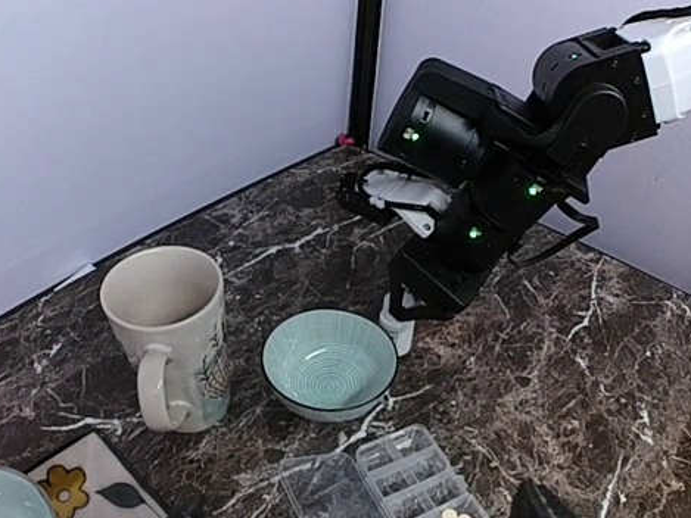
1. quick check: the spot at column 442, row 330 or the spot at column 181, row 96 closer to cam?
The nearer one is the spot at column 442, row 330.
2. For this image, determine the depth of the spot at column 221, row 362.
0.378 m.
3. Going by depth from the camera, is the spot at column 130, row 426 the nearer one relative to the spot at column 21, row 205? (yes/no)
yes
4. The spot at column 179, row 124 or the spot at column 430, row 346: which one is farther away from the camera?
My answer is the spot at column 179, row 124.
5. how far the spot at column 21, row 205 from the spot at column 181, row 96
Best guess: 0.243 m.
